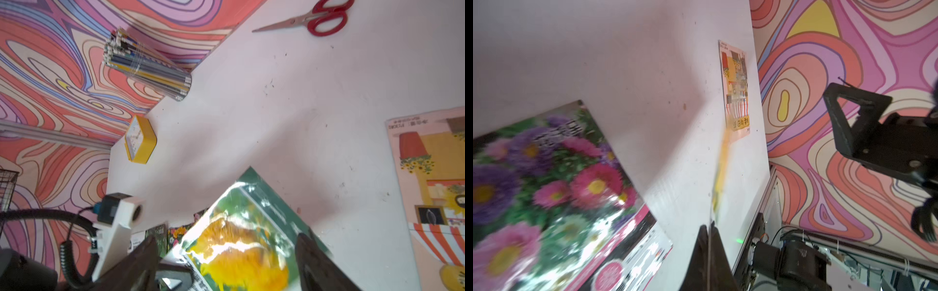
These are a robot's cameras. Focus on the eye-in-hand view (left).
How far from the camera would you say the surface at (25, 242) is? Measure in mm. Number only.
556

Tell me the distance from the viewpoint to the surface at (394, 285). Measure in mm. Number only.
177

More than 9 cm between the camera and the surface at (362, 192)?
Yes

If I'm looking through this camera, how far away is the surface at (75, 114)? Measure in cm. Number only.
63

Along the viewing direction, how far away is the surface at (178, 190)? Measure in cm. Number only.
42

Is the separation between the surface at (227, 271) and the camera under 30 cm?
Yes

